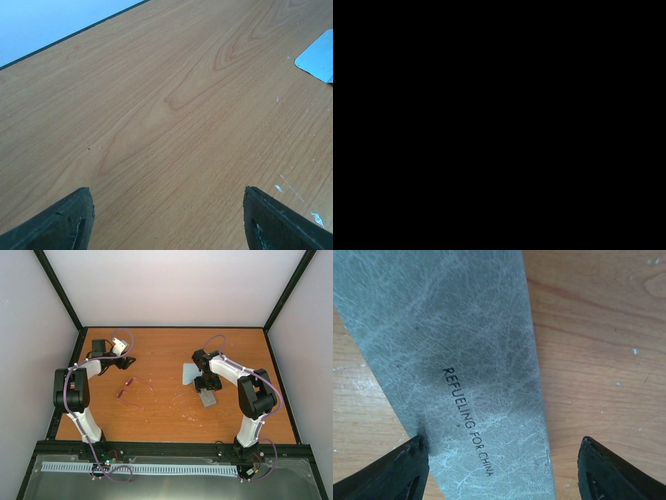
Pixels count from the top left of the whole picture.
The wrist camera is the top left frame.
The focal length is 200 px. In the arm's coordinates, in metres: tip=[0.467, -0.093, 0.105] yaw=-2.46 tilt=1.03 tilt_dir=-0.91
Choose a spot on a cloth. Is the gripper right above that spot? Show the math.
Cloth: pixel (318, 58)
Going straight down, the gripper lands at: (165, 229)
Offset right in the image ≈ 0.227 m
Offset up in the image ≈ 0.226 m
Image right, in the arm's axes = (cos(yaw), sin(yaw)) = (cos(-2.46), sin(-2.46)) = (-0.777, -0.630)
Image up, in the arm's axes = (-sin(yaw), cos(yaw)) = (0.630, -0.777)
Move = offset right * image right + offset up * image up = 0.227 * (-0.777, -0.630) + 0.226 * (0.630, -0.777) = (-0.034, -0.319) m
Goal = tip + move = (0.467, -0.093) + (-0.034, -0.319) = (0.433, -0.412) m
Length of the move = sqrt((-0.034)^2 + (-0.319)^2) = 0.321 m
Lined up (within 0.02 m)? 0.321 >= 0.02, so no
